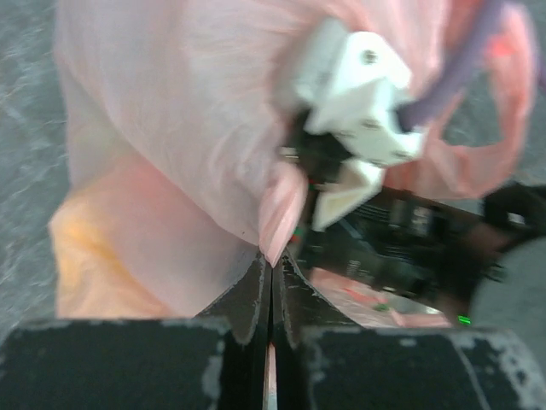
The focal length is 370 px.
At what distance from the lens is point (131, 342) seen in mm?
32

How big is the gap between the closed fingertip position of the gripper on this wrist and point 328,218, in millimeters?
28

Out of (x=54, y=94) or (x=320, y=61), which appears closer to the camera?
(x=320, y=61)

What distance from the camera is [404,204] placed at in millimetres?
175

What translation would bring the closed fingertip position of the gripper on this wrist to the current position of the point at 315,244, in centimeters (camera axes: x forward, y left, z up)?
(2.7, -2.0, 0.0)

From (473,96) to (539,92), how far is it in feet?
0.206

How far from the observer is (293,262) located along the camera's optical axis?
0.122 metres

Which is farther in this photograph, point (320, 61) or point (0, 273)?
point (0, 273)

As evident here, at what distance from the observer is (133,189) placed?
10.32 inches

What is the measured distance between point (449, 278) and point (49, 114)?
30.0 cm

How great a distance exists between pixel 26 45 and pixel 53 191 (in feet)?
0.375

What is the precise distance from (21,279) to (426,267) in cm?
29.6

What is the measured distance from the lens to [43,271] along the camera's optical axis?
11.48 inches

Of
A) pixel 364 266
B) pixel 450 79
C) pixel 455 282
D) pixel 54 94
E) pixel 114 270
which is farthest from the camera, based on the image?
pixel 54 94

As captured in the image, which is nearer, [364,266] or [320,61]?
[320,61]

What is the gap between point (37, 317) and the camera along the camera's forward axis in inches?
11.50

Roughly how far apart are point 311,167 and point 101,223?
19.1 centimetres

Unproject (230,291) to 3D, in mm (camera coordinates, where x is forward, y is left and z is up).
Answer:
(96, 11, -22)

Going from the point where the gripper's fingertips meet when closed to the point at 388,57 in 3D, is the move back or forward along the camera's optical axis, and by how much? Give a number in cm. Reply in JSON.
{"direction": "back", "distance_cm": 2.4}

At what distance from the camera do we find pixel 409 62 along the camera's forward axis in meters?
0.126

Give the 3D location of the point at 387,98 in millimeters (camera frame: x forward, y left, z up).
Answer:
(122, -38, 35)

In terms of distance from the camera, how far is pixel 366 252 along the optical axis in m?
0.178

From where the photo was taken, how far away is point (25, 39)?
0.939ft

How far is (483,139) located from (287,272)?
10.99 inches

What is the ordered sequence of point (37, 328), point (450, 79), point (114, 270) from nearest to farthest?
point (37, 328) < point (450, 79) < point (114, 270)

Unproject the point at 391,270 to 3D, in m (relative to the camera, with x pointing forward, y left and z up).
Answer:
(0.178, -0.057, -0.032)

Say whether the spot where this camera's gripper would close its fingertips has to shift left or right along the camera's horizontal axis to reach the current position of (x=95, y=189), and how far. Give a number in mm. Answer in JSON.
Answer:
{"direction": "left", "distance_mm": 132}
